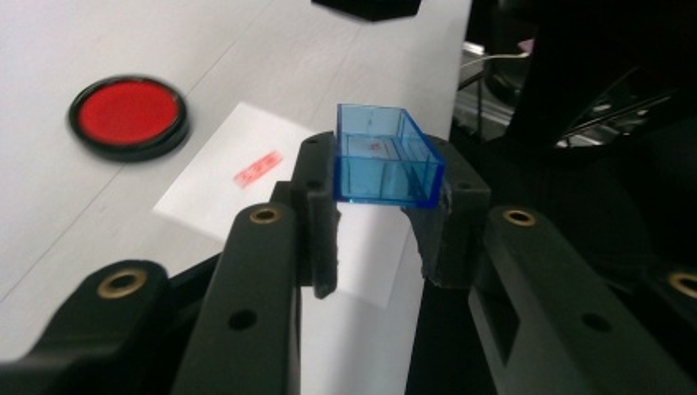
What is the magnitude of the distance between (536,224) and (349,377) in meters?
0.142

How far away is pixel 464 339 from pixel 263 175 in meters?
0.162

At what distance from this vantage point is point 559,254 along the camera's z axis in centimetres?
6.8

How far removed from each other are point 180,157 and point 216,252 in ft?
0.241

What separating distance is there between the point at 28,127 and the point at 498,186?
0.329m

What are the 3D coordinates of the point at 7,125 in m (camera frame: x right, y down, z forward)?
(-0.212, -0.045, 0.220)

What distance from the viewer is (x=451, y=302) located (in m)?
0.221

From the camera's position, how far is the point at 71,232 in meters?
0.193

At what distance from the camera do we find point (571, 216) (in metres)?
0.286

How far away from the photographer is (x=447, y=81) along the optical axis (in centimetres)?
33.9

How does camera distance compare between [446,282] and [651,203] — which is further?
[651,203]

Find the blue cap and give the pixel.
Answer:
(383, 155)

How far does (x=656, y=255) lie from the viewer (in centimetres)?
25.3

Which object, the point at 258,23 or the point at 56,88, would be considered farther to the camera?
the point at 258,23

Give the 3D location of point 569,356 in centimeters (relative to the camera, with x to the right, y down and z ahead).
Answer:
(3.0, 2.1, 4.7)

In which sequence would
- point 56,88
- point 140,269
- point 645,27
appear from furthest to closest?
point 645,27, point 56,88, point 140,269

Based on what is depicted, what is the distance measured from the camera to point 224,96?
0.270 metres

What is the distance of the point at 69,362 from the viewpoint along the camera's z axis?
43mm

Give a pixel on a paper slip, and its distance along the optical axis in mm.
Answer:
(247, 186), 231 mm
